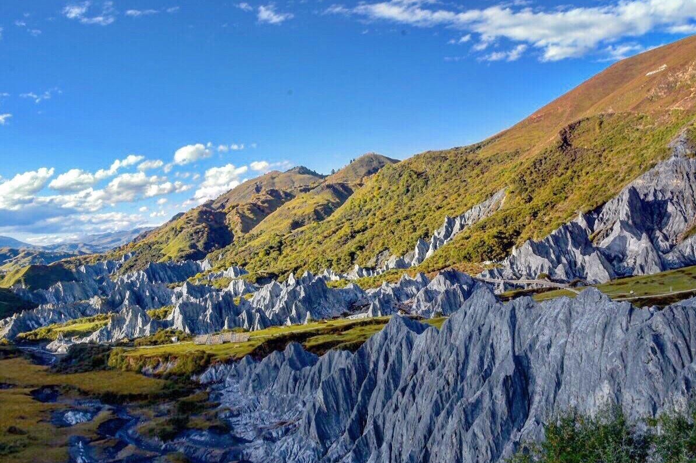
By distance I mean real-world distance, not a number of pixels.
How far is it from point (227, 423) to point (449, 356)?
1559 inches

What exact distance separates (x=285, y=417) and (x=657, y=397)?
4984 cm

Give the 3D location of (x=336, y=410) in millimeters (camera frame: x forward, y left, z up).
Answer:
(56704, 1463, -22388)

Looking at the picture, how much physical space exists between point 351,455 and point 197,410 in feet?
125

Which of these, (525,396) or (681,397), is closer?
(681,397)

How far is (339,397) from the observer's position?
5751cm

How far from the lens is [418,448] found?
4162 centimetres

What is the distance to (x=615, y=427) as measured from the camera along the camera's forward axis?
26.3 m

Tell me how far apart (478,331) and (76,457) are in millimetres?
51414

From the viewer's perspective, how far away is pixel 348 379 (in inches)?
2313

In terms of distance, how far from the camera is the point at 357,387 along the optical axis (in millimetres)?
58143

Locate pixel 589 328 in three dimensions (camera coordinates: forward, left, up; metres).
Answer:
(37.10, -19.18, -7.90)

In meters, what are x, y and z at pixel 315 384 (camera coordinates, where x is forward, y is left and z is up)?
(67.26, 4.73, -22.64)

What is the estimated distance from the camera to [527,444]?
31767 mm

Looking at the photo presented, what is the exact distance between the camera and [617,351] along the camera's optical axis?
33607 mm

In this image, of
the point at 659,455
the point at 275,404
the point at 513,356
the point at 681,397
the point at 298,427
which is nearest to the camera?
the point at 659,455

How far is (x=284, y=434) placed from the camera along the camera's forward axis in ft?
201

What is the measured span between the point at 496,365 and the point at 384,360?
18.6m

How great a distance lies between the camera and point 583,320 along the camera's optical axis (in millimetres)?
38351

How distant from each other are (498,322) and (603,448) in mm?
22758

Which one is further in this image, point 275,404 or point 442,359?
point 275,404

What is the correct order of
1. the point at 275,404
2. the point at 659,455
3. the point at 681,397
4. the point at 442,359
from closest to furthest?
1. the point at 659,455
2. the point at 681,397
3. the point at 442,359
4. the point at 275,404

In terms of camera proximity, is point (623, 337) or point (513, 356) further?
point (513, 356)
